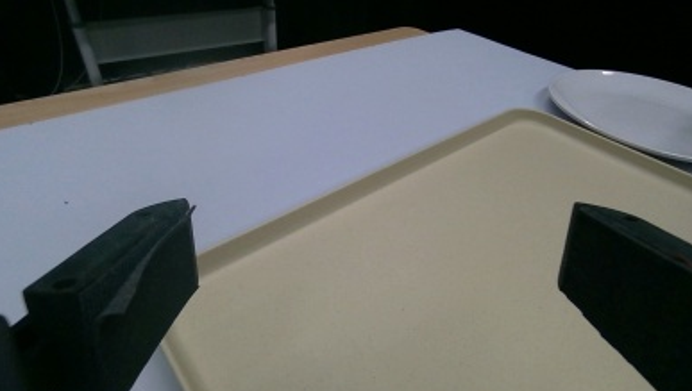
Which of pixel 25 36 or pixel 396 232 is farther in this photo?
pixel 25 36

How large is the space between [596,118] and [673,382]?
0.411 metres

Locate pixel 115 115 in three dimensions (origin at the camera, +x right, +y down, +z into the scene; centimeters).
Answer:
(-20.9, -7.3, 34.7)

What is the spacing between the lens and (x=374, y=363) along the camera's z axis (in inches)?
7.21

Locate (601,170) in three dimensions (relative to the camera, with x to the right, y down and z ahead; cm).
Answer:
(21.6, -2.1, 33.0)

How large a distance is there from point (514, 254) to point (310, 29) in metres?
1.727

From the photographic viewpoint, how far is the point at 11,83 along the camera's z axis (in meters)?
1.377

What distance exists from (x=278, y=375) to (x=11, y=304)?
14.2cm

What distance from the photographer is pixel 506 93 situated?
0.453 meters

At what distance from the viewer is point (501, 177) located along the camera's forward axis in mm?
311

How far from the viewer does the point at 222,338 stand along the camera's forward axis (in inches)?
7.30

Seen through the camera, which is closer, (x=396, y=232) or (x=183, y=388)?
(x=183, y=388)

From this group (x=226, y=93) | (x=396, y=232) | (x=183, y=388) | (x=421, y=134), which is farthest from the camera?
(x=226, y=93)

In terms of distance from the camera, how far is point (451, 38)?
2.017ft

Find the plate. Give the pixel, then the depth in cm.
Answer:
(641, 113), 42.6 cm

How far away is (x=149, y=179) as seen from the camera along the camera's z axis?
278 millimetres

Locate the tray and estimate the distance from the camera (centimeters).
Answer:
(462,275), 22.9 centimeters

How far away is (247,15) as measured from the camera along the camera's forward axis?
1.795m

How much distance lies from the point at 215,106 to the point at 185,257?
32.3 centimetres
